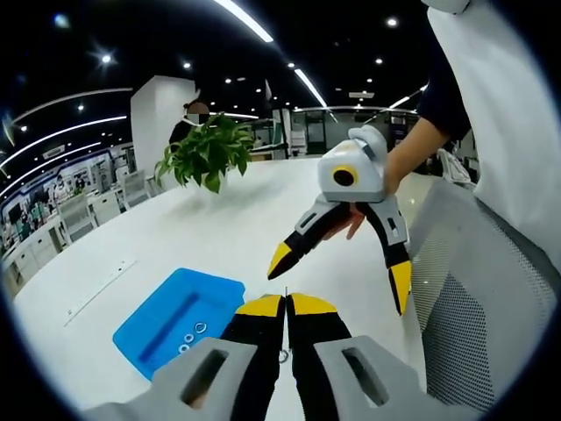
Question: Which object has the greater depth, the point at x=287, y=287 or the point at x=316, y=101?
Answer: The point at x=316, y=101

Question: Is the point at x=229, y=142 set back farther from the camera than the point at x=313, y=173?
Answer: No

Question: Would you say the point at x=219, y=288 is behind the point at x=363, y=253, depth-wise, from the camera's view?
Answer: No

Question: What is the distance between the camera and the point at x=294, y=77 (centimeters)? A rough figure will do.
Answer: 371 centimeters

